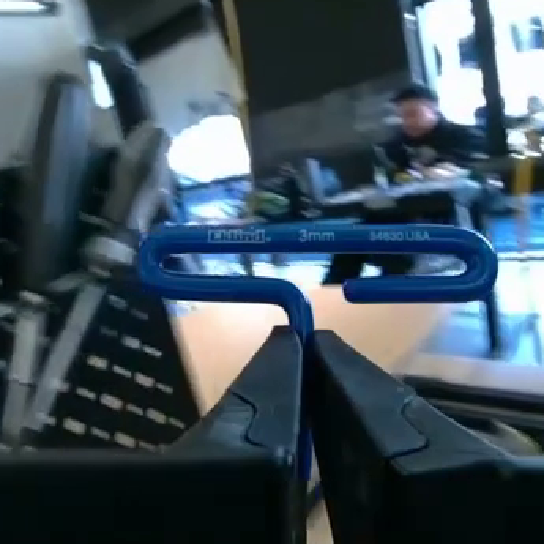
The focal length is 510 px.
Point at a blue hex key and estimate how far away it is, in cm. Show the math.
Position in the image: (368, 238)
Edges: (142, 284), (494, 284)
Apparent size = 494 - 142 = 352 px
Real size ≈ 7.5 cm
Distance = focal length × real size / apparent size = 510 × 7.5 / 352 = 10.9 cm
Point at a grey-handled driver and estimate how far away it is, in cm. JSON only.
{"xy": [139, 180], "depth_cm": 28.9}
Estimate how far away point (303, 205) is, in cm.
242.5
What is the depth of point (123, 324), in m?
0.304
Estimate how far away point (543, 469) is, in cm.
3.4
